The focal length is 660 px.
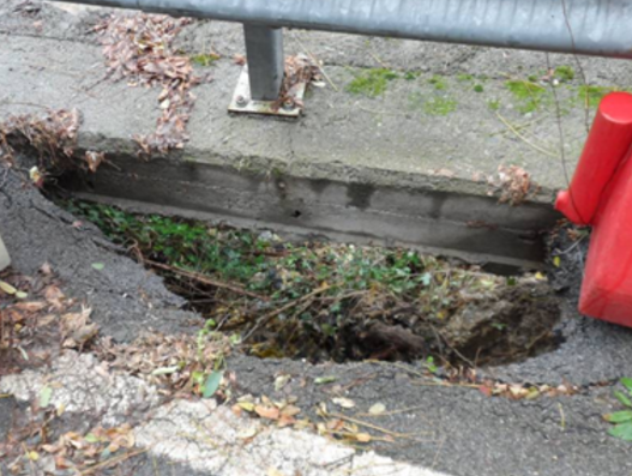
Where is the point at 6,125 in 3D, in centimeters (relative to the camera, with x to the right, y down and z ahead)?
(-162, -59, 340)

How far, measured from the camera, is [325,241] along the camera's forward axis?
360 centimetres

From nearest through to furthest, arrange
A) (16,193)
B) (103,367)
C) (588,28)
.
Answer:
(588,28)
(103,367)
(16,193)

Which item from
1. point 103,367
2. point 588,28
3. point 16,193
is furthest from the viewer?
point 16,193

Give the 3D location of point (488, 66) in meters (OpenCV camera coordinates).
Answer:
(0.91, -0.90, 3.51)

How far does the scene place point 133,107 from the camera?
11.3 ft

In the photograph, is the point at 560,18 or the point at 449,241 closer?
the point at 560,18

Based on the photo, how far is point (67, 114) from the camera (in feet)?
11.2

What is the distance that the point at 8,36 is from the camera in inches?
150

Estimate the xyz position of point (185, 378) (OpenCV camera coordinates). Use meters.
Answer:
(-0.52, 0.56, 2.65)

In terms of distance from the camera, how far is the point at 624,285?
2.55 meters

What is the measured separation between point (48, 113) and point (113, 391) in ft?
5.33

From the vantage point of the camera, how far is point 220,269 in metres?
3.73

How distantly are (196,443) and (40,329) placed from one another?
0.88 m

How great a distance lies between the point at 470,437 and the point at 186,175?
1.88 meters

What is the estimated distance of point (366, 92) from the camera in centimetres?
343

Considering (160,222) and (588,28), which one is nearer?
(588,28)

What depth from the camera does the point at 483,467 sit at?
94.1 inches

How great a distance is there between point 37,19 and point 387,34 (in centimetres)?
250

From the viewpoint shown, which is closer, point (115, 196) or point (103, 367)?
point (103, 367)

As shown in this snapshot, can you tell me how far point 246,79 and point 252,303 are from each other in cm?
121

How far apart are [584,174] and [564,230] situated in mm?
642
